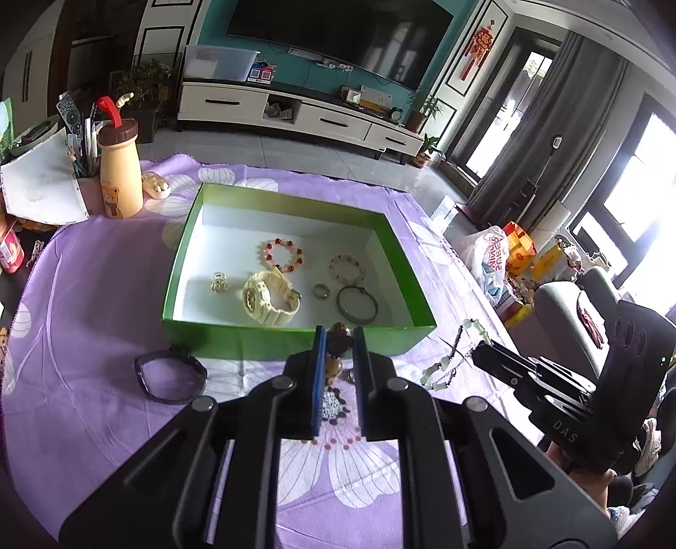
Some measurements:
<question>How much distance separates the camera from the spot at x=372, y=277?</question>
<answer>0.396 metres.</answer>
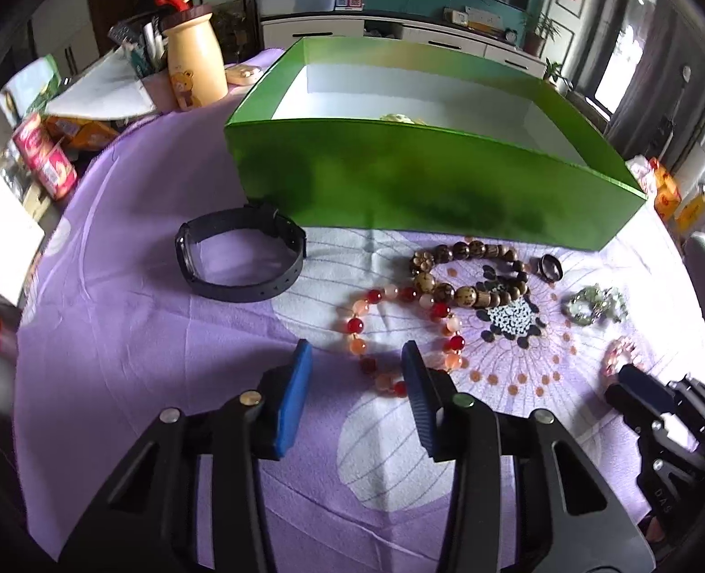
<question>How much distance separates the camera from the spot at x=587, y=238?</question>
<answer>0.153 metres.</answer>
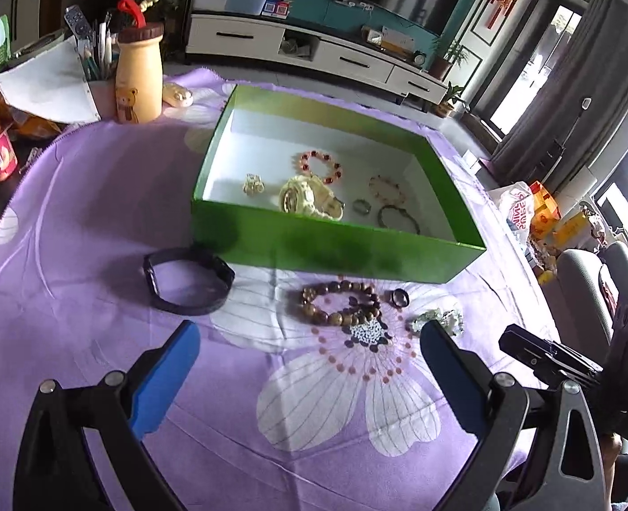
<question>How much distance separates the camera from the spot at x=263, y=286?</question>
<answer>0.228 metres.</answer>
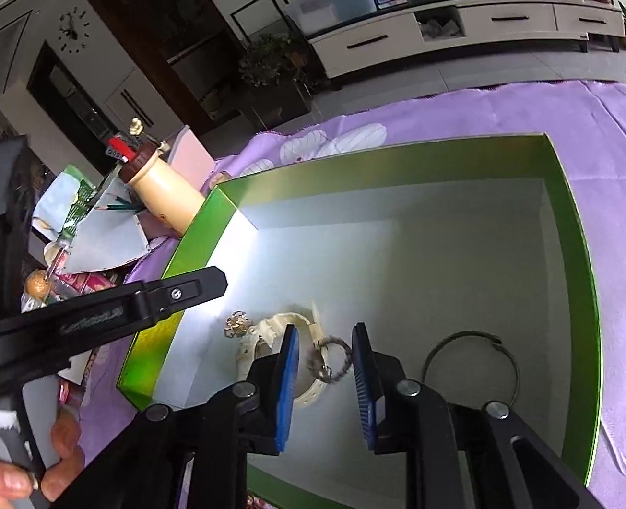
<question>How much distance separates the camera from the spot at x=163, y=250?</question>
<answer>0.415 metres.</answer>
